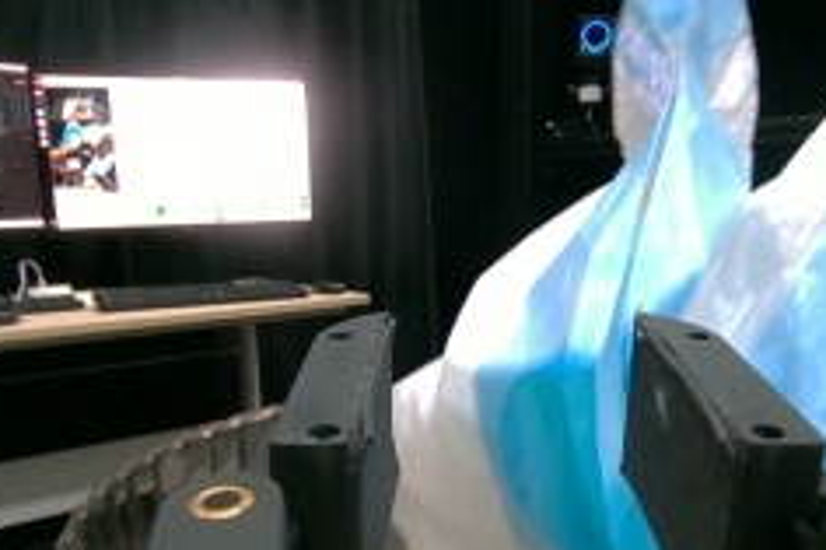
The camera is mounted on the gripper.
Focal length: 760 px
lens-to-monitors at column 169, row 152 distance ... 1.72 m.
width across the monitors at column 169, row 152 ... 0.33 m.
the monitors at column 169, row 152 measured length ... 0.55 m.
